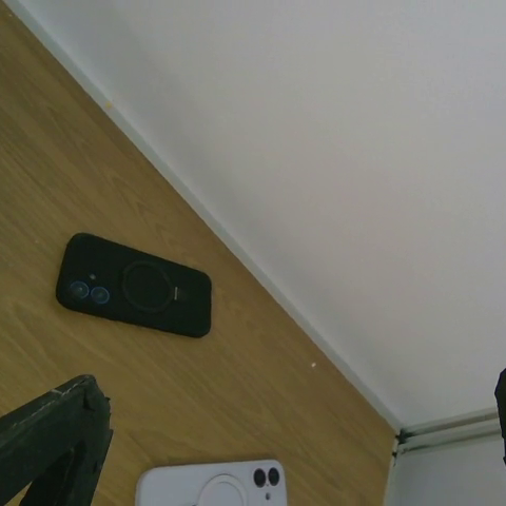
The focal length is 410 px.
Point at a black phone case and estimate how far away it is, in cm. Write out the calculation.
Location: (159, 294)
Edge pixels: (61, 267), (210, 304)
Span in the image = √((210 − 61)² + (304 − 267)²) = 154 px
Actual span ≈ 14.8 cm
Distance = focal length × actual span / span in the image = 410 × 14.8 / 154 = 39.4 cm
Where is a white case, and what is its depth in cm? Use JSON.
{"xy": [226, 484], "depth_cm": 36.8}
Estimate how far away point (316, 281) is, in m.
0.549
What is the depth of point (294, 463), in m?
0.447
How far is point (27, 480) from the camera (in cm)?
6.9
